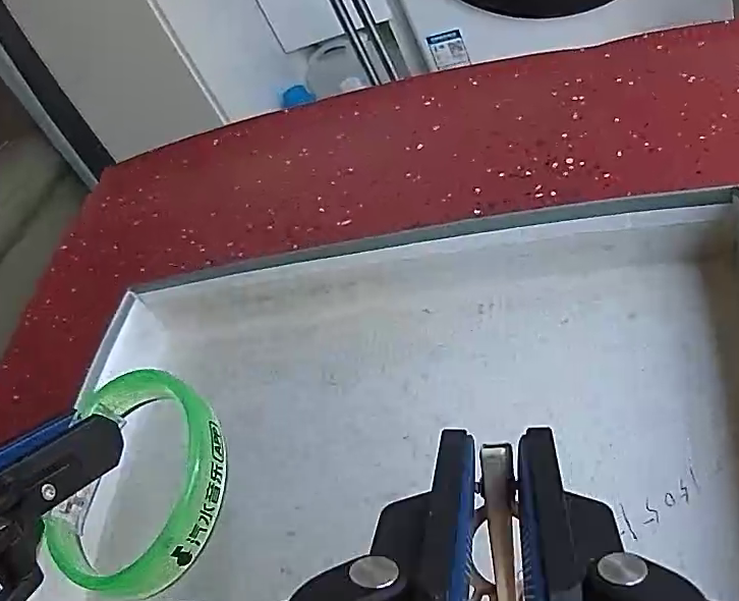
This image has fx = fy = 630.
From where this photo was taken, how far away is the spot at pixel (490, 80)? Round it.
14 inches
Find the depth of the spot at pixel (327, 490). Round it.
9 inches
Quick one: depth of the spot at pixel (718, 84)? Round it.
11 inches
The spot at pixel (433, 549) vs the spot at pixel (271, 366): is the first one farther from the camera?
no
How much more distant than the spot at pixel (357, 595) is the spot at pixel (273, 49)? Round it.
44 inches
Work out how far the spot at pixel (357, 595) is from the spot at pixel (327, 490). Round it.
6 inches
